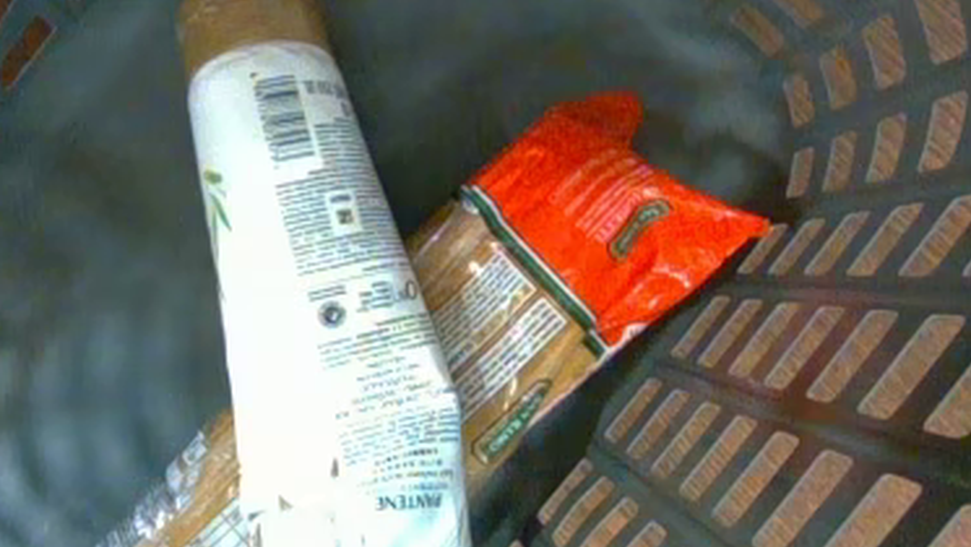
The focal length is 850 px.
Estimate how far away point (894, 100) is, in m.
0.23
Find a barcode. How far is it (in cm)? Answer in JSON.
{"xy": [290, 141], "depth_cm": 25.5}
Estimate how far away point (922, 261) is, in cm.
19.1
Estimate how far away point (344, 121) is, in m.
0.26
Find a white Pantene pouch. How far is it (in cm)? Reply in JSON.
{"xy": [347, 410], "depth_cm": 24.9}
